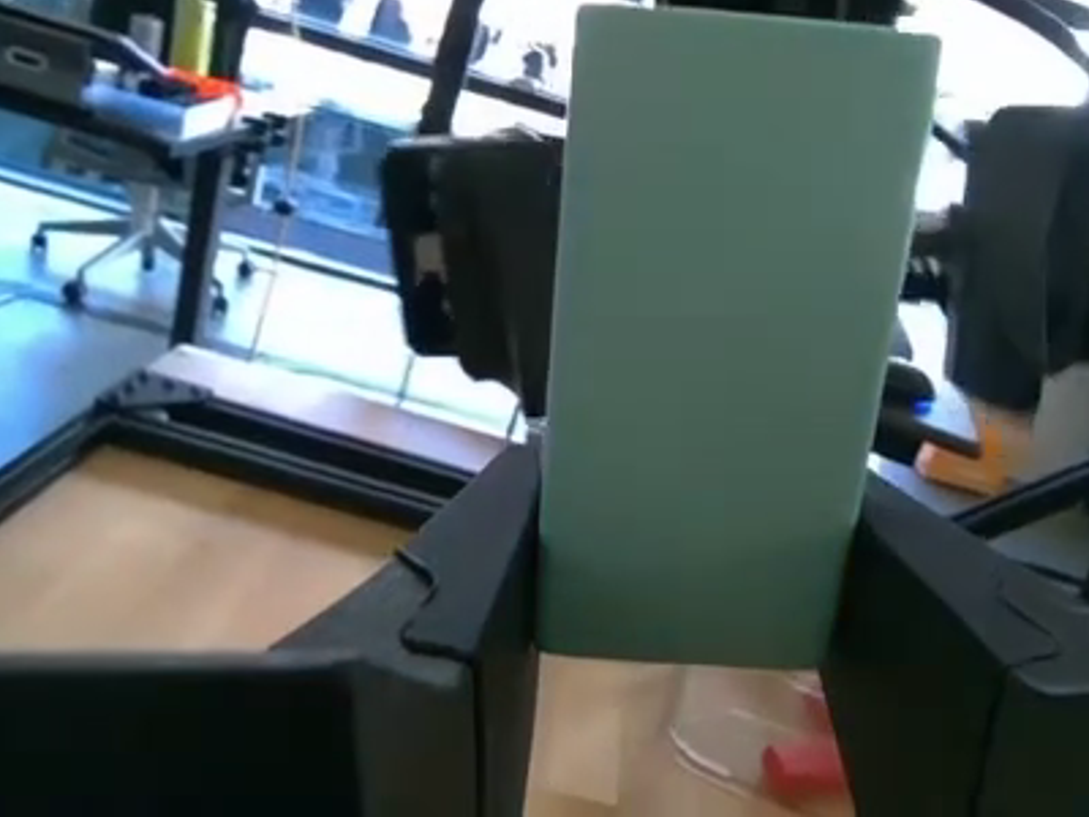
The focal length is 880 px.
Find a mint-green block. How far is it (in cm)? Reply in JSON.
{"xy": [747, 118], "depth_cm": 7.4}
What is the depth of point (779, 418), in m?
0.082
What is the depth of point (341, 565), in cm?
57.0
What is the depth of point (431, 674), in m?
0.055
